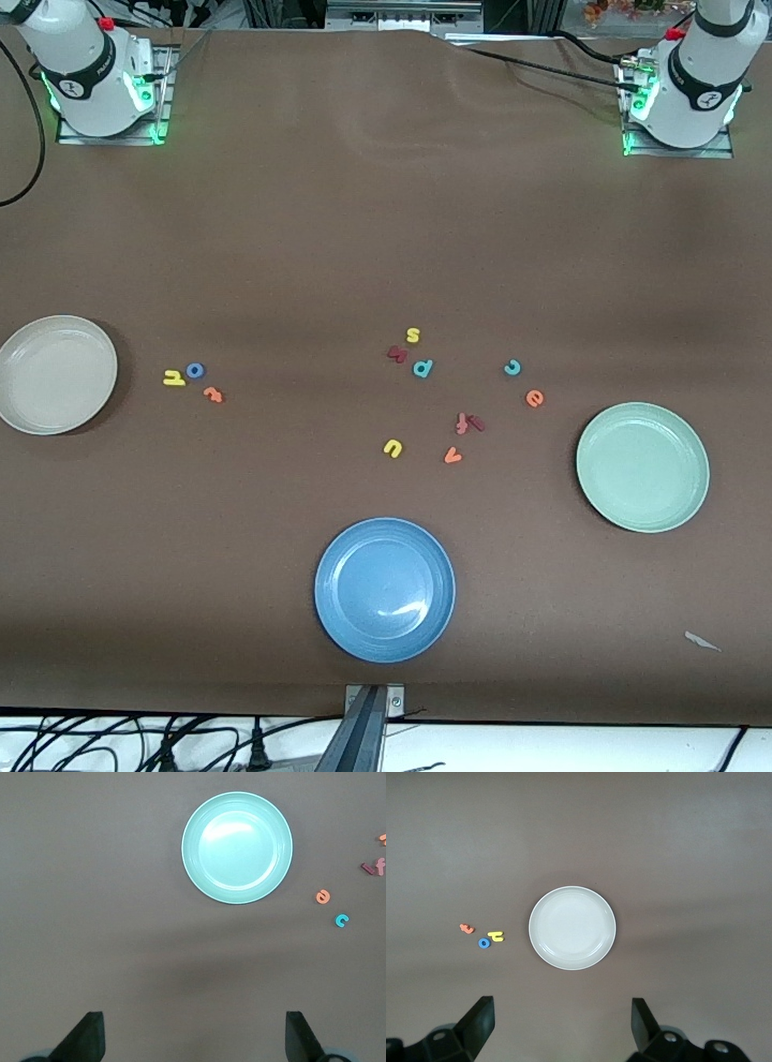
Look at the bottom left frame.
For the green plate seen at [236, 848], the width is 198 millimetres.
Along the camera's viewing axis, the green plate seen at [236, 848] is 564 millimetres out.
